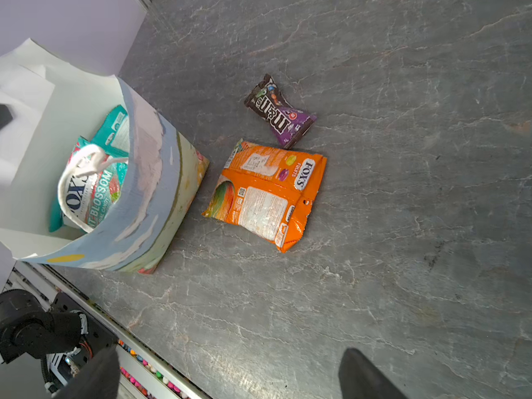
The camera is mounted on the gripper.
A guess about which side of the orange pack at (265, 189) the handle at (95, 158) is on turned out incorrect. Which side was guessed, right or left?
right
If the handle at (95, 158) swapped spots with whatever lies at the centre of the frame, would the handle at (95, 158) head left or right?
right
